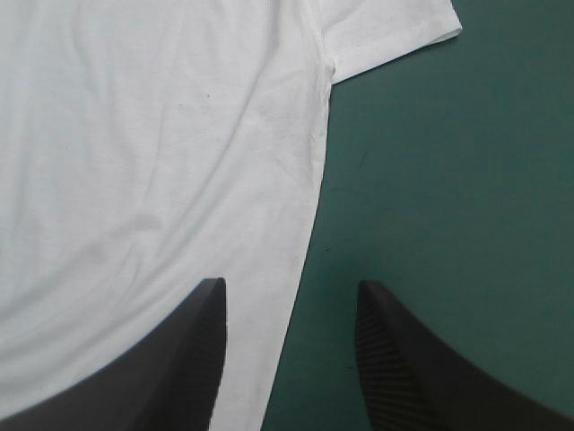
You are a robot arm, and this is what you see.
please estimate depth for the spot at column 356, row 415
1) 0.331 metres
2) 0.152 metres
1) 0.331 metres

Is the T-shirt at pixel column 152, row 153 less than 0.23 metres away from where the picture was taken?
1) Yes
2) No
2) No

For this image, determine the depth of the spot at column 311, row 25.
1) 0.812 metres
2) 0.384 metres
2) 0.384 metres

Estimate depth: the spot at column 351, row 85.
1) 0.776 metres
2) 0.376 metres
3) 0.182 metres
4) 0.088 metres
2) 0.376 metres

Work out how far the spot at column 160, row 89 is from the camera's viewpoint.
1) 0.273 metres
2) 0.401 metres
2) 0.401 metres

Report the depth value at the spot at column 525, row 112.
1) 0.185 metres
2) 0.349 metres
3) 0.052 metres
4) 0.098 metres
2) 0.349 metres

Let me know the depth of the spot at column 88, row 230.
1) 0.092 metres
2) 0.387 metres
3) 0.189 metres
2) 0.387 metres

